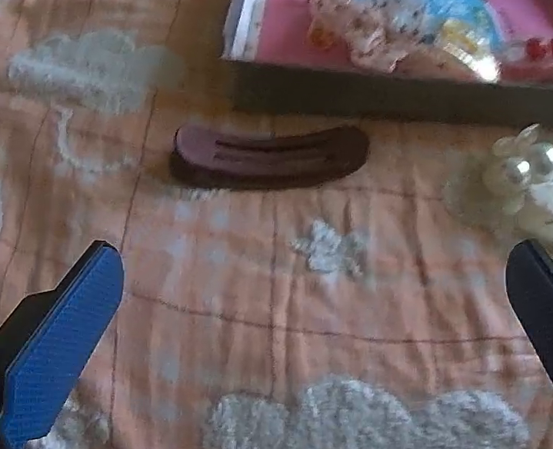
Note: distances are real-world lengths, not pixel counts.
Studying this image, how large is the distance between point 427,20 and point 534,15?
133mm

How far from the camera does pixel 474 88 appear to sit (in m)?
0.243

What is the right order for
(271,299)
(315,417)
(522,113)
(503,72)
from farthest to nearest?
(503,72) > (522,113) > (271,299) > (315,417)

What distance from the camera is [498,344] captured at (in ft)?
0.701

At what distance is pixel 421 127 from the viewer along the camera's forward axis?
0.272 metres

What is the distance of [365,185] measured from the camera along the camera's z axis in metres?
0.253

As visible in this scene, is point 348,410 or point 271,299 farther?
point 271,299

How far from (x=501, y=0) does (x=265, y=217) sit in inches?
11.65

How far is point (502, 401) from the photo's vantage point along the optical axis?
0.203 metres

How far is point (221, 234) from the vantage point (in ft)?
0.788

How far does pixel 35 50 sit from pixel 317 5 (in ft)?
0.713

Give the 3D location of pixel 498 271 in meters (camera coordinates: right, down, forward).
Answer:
(0.114, 0.029, 0.230)

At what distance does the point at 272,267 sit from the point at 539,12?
32.8cm

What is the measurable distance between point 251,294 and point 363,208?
0.243 ft

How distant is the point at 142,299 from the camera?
22.5cm

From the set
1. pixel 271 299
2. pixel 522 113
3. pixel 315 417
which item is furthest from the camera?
pixel 522 113

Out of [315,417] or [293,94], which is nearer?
[315,417]

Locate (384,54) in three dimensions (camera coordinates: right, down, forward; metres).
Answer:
(0.063, -0.098, 0.259)

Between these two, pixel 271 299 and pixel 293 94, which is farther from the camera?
pixel 293 94

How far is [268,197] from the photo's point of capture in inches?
9.84

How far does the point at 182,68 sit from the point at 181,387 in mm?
200

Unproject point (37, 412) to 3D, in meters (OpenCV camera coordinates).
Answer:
(-0.043, 0.037, 0.075)

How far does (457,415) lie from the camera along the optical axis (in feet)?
0.665
